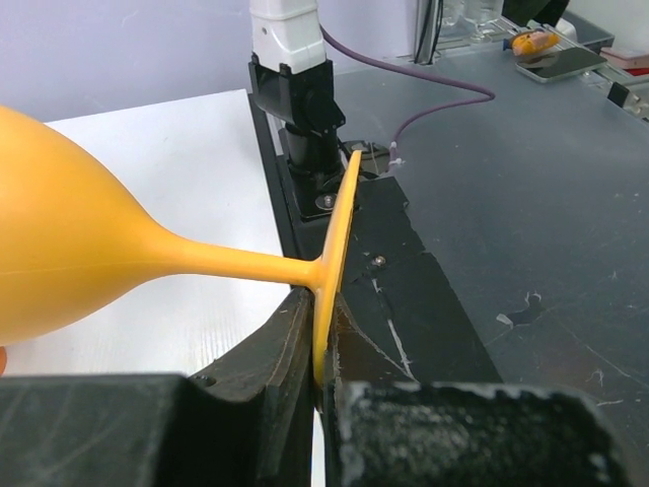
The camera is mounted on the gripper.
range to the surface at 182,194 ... 55.6 centimetres.
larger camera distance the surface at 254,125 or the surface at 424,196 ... The surface at 254,125.
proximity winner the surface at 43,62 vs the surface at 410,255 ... The surface at 410,255.
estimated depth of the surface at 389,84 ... 72.4 centimetres.
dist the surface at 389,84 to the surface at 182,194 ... 38.8 centimetres.
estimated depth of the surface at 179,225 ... 51.5 centimetres.
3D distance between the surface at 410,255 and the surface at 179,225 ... 26.6 centimetres.
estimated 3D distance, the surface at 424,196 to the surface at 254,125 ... 29.4 centimetres.
